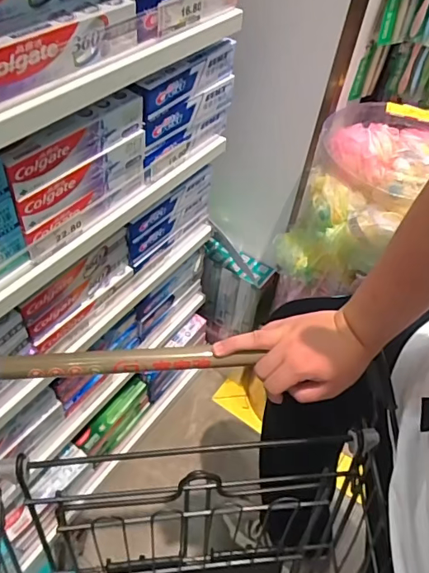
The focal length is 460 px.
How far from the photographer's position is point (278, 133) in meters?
1.12

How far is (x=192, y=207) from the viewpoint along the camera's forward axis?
93.4 cm

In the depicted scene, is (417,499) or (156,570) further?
(156,570)

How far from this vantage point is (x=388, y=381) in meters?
0.57

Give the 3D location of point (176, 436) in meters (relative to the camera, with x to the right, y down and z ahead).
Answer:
(-0.112, 0.441, 1.389)

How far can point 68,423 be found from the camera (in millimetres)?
976

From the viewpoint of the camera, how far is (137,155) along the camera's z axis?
69.1 cm

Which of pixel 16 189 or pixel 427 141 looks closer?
pixel 16 189

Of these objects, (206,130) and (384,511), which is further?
(206,130)

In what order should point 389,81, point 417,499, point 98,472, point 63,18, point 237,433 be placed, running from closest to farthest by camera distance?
1. point 417,499
2. point 63,18
3. point 389,81
4. point 98,472
5. point 237,433

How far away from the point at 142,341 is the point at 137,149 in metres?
0.52

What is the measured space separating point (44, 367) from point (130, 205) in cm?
33.6

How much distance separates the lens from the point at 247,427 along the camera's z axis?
141.4 cm

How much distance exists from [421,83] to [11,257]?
2.695 ft

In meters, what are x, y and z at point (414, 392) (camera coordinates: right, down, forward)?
(0.214, 0.113, 0.510)

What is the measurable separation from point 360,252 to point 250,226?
44.0 centimetres

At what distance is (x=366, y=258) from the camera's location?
80.7 centimetres

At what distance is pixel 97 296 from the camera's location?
824mm

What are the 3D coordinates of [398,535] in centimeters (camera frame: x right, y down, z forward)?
(18.1, 24.6, 47.9)

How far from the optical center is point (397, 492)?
0.48m

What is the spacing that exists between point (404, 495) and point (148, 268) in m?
0.59

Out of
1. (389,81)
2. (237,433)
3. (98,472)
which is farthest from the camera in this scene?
(237,433)

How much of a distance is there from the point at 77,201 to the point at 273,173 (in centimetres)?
65.7
